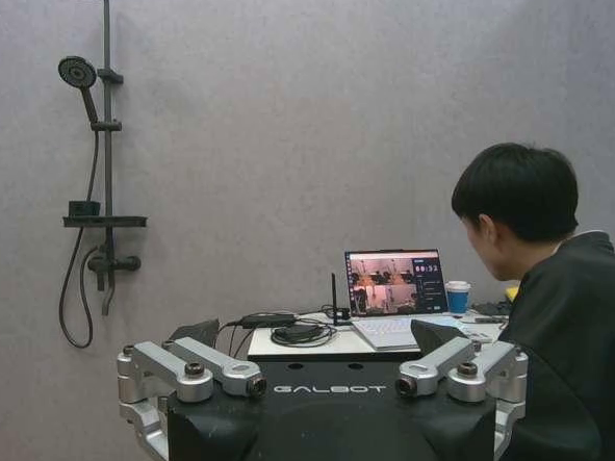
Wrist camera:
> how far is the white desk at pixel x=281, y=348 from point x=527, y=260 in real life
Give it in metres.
My estimate is 0.67 metres.
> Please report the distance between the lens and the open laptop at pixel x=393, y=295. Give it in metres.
1.38 metres or so.
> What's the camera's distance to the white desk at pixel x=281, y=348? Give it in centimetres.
It's 114 centimetres away.
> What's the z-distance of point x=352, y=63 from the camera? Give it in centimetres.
I'd say 161 centimetres.
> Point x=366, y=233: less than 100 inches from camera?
Yes.
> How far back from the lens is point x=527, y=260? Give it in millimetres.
Roughly 741 millimetres from the viewpoint.
